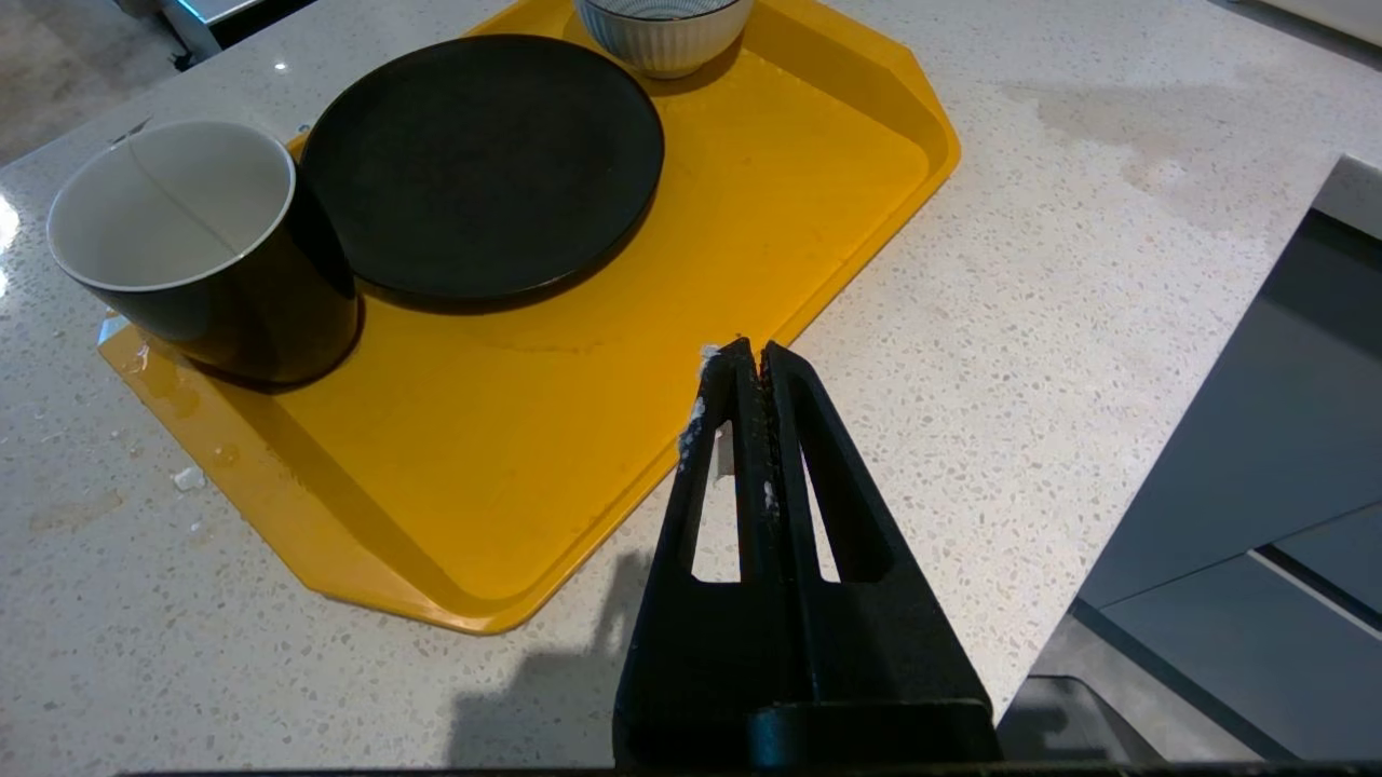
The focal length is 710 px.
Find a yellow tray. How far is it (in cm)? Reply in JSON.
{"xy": [864, 98], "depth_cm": 43.0}
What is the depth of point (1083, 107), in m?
0.444
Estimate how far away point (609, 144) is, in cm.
40.3
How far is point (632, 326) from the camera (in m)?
0.356
